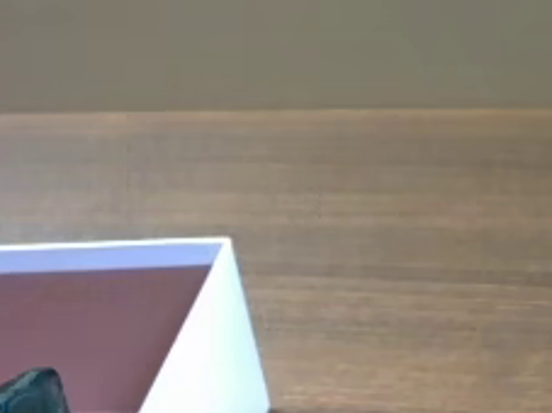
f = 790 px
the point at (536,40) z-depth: 58.0 centimeters
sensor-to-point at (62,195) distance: 61.0 centimeters
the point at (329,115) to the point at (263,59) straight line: 7.2 centimeters
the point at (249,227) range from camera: 52.4 centimeters
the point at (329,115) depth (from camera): 65.9 centimeters
